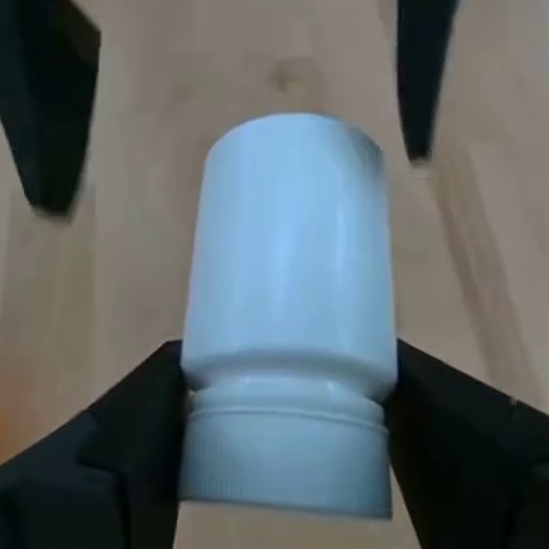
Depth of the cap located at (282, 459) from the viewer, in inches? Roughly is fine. 3 in
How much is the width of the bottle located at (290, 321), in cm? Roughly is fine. 4 cm
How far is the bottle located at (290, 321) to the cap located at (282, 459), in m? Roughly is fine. 0.02 m
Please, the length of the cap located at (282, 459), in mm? 33 mm
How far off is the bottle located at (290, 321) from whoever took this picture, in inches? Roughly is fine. 3 in
